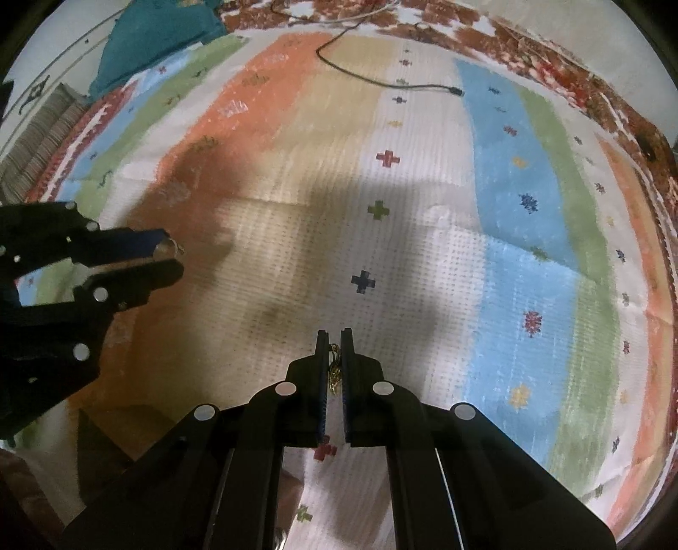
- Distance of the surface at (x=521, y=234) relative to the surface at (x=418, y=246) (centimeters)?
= 10
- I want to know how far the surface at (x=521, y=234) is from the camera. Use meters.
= 0.18
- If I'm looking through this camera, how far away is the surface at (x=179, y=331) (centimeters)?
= 16
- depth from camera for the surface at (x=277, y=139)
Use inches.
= 9
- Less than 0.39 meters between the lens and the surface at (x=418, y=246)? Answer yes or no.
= Yes
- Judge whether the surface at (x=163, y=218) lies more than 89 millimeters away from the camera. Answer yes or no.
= Yes
